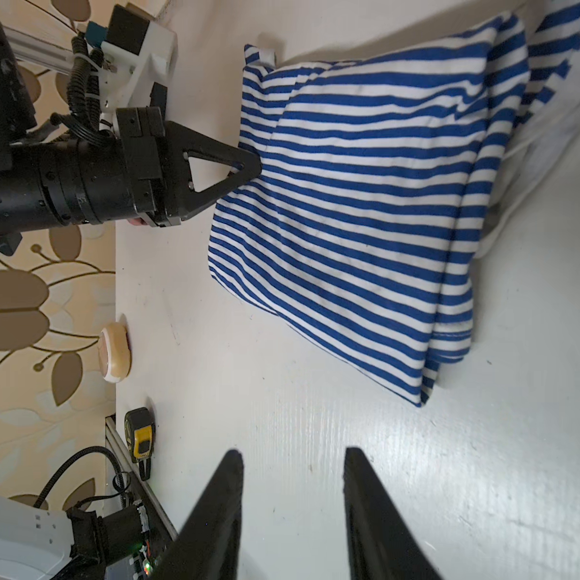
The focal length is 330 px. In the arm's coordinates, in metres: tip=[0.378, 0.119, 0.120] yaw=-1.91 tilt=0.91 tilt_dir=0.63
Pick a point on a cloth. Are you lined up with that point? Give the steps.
Cloth: at (343, 242)
Where the gripper would land, going straight down: (443, 389)
Error right in the image ~ -0.054 m
Error up in the image ~ 0.076 m
Image right, in the arm's axes = (cos(yaw), sin(yaw)) = (cos(-1.91), sin(-1.91)) = (-0.333, -0.943)
Image up, in the arm's axes = (-sin(yaw), cos(yaw)) = (0.943, -0.333)
Move = error right * image right + error up * image up = -0.054 * (-0.333, -0.943) + 0.076 * (0.943, -0.333) = (0.090, 0.026) m
Target = tip + move = (0.378, 0.119) + (0.090, 0.026) = (0.468, 0.145) m
Length of the move = sqrt(0.090**2 + 0.026**2) = 0.094 m
Lined up (within 0.02 m)? 0.094 >= 0.02, so no
